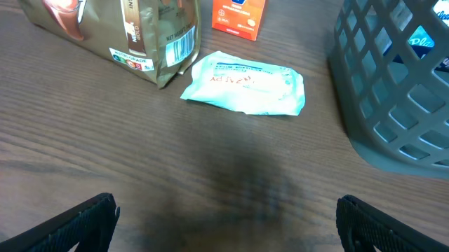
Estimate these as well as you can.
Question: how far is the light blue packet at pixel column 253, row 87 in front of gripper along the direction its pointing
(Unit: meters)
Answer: The light blue packet at pixel column 253, row 87: 0.157 meters.

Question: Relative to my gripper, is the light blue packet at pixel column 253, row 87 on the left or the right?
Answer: Right, as far as I can tell.

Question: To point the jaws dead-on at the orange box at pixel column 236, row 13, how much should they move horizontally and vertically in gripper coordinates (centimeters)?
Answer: Move the gripper 1.3 centimeters right and 7.5 centimeters up.

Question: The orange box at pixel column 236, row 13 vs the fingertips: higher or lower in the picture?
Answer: In the picture, the orange box at pixel column 236, row 13 appears higher than the fingertips.

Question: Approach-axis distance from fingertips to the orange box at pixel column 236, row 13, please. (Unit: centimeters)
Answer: Around 26.7 centimeters forward.

